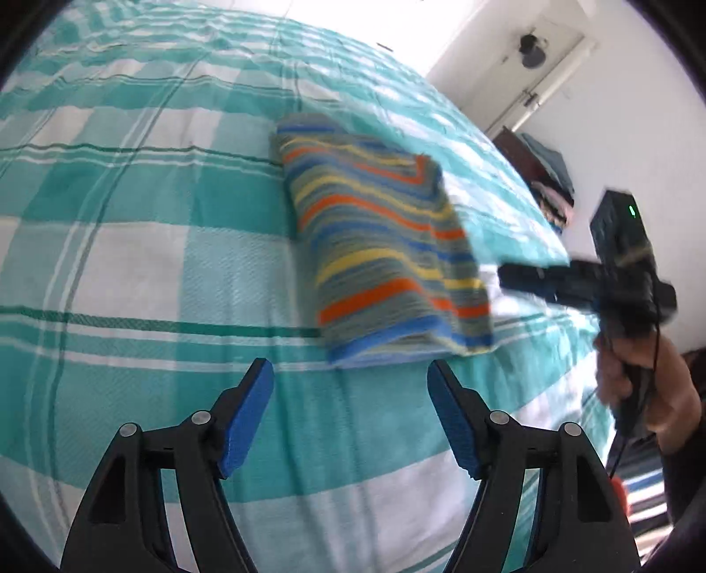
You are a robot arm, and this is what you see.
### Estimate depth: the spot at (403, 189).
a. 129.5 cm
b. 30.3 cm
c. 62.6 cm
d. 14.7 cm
b. 30.3 cm

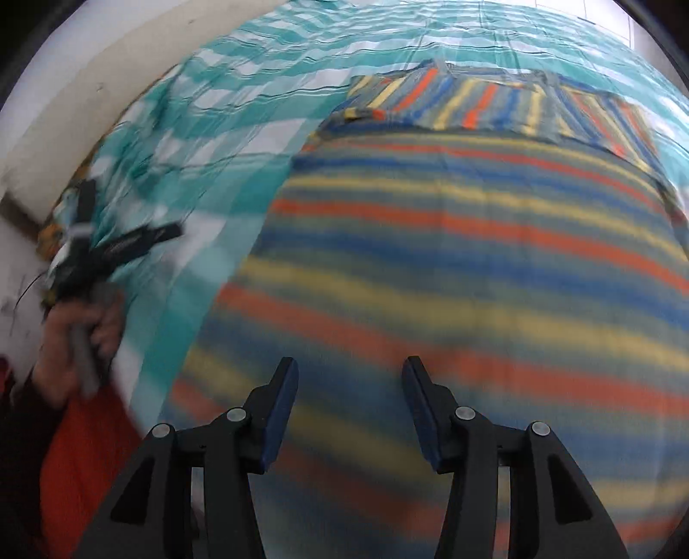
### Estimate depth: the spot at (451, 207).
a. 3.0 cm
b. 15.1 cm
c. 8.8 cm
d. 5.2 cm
b. 15.1 cm

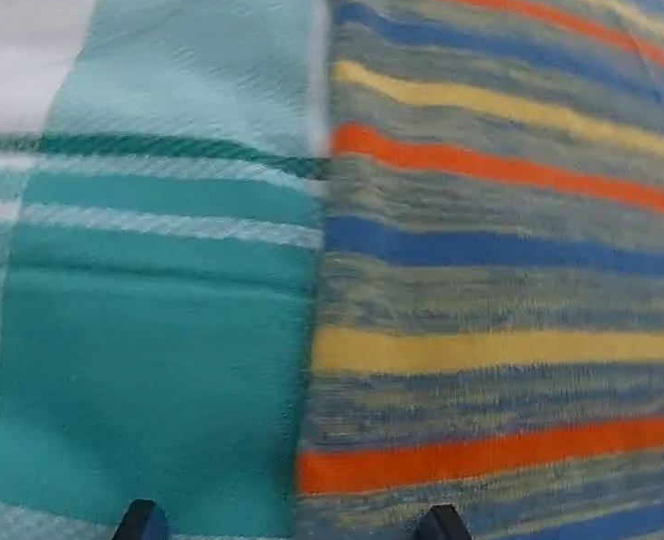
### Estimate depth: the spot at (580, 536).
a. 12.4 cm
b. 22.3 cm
a. 12.4 cm

